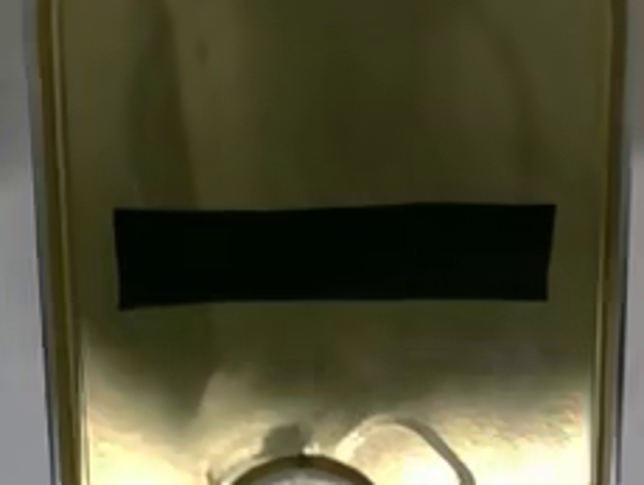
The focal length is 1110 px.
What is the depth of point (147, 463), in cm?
11.2
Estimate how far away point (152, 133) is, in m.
0.106
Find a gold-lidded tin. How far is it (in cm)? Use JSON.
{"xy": [334, 65], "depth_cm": 10.5}
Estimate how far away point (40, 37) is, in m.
0.105
